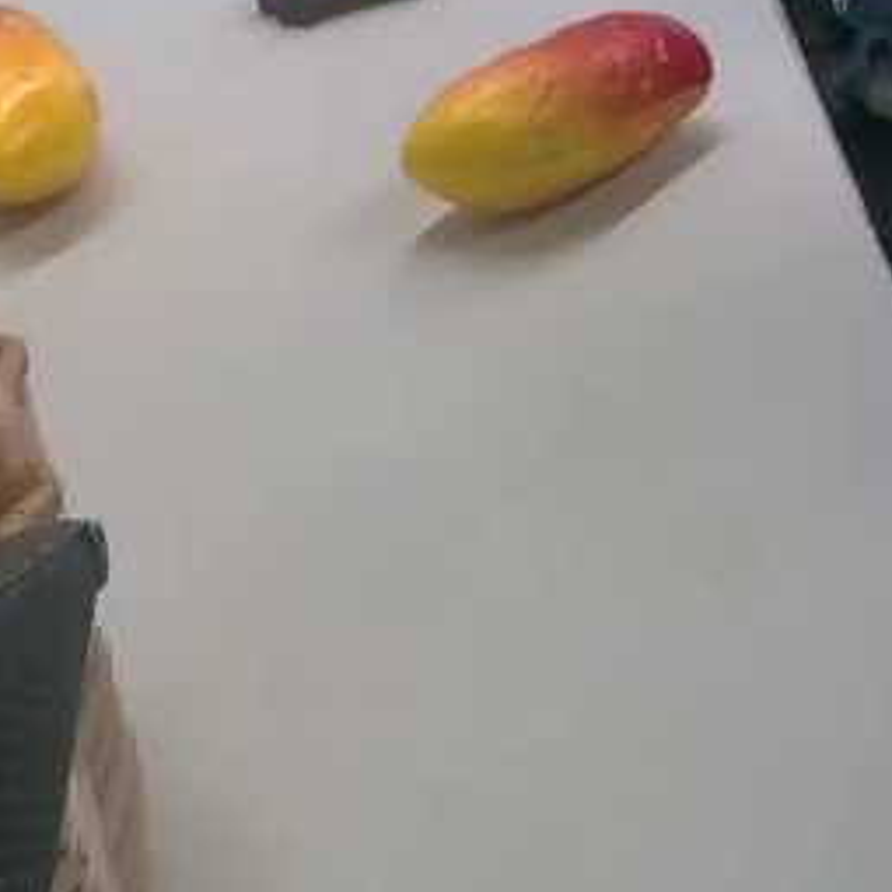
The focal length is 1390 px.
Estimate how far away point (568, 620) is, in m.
0.280
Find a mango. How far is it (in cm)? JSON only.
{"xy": [575, 106], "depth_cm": 40.1}
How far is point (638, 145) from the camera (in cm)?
42.3
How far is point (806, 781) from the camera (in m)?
0.245
